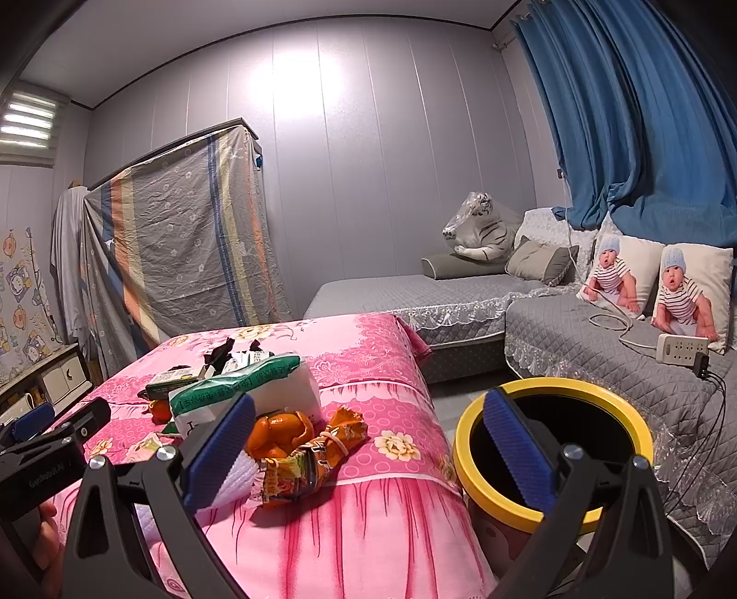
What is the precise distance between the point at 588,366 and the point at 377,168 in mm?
1885

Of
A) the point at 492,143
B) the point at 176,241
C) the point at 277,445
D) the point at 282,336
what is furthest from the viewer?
the point at 492,143

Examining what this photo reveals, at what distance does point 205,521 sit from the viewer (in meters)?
0.165

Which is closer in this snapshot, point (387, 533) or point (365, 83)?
point (387, 533)

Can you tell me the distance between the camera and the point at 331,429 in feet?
0.863

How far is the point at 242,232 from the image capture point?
1.479m

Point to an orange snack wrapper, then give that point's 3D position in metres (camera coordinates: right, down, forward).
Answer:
(313, 461), at (-0.047, 0.125, 0.215)

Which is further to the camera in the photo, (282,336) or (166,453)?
(282,336)

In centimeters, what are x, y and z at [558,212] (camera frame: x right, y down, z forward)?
(126.8, -67.9, 150.0)

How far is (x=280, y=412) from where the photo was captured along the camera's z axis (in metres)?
0.272

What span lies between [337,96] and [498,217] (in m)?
1.583

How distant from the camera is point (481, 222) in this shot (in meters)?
1.860

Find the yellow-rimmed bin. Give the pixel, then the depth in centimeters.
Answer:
[553, 392], 36.1 centimeters

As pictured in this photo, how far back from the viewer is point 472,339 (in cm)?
121.7

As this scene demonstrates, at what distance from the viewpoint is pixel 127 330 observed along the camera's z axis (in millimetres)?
1486

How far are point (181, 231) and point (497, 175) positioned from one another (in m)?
2.417

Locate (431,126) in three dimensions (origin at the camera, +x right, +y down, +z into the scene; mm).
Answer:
(504, -1503, 1879)

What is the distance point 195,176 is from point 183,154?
200 mm

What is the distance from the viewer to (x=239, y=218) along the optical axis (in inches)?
57.20
